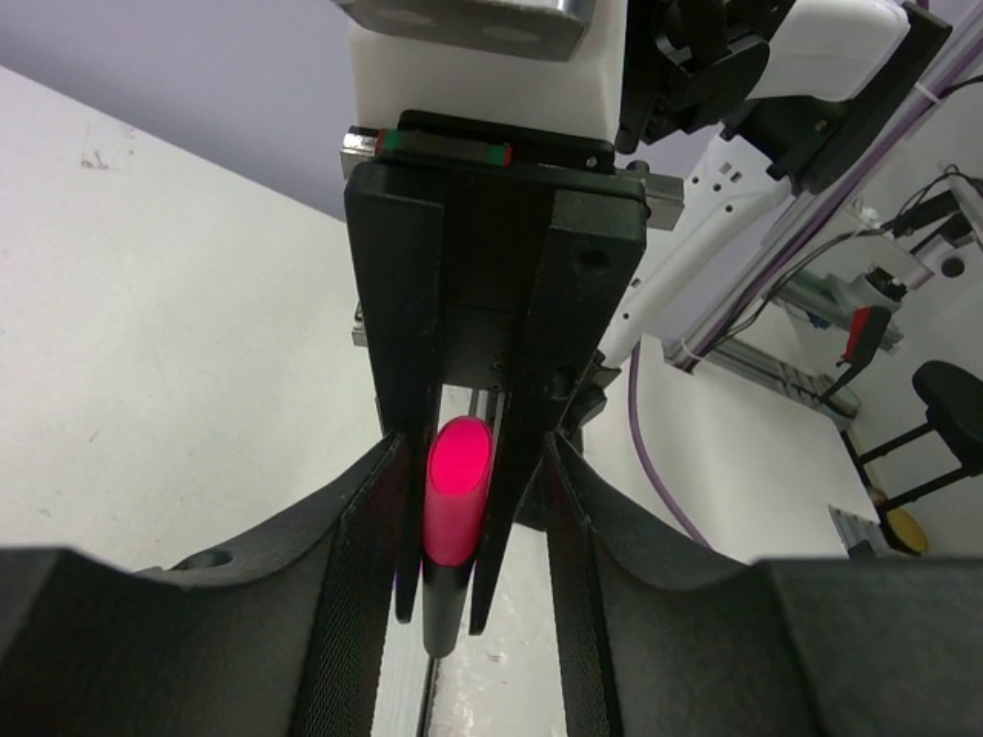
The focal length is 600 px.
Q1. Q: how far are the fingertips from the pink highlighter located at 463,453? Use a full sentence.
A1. The pink highlighter located at 463,453 sits 0.5 cm from the gripper's fingertips.

